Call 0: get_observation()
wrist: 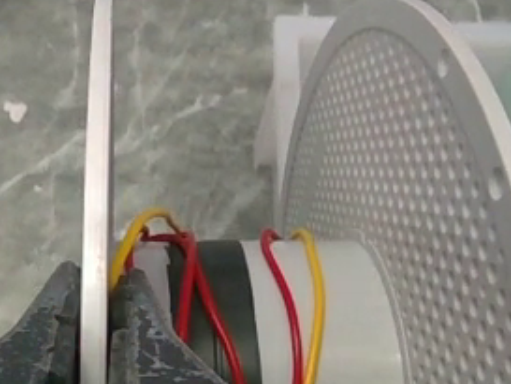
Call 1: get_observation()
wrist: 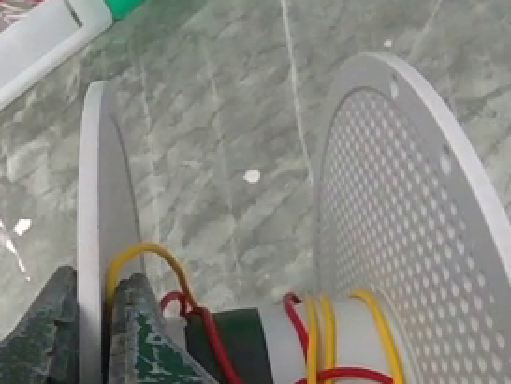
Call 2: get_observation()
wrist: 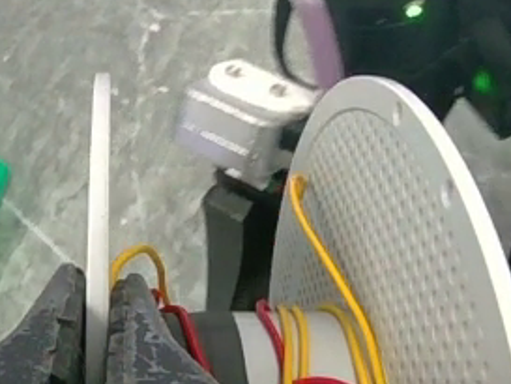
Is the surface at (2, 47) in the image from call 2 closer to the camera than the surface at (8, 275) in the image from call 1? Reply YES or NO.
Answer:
NO
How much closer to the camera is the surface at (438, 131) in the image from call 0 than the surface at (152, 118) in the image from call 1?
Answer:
238 mm
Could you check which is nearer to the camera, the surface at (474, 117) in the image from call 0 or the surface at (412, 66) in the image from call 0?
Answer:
the surface at (474, 117) in the image from call 0
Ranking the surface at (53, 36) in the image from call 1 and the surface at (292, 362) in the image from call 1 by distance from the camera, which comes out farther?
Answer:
the surface at (53, 36) in the image from call 1
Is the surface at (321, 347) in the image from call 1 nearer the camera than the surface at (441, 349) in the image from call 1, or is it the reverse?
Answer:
the surface at (441, 349) in the image from call 1
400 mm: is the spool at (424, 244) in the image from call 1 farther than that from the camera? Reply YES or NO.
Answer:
NO
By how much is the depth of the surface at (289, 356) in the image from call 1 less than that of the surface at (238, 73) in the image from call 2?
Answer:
129 mm
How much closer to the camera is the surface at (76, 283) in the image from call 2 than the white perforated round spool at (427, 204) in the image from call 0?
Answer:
34 mm
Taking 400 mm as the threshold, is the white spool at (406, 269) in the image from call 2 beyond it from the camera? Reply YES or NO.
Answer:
NO
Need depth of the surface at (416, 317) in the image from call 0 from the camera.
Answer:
169 mm
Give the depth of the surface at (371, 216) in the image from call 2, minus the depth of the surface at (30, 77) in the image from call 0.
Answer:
-231 mm
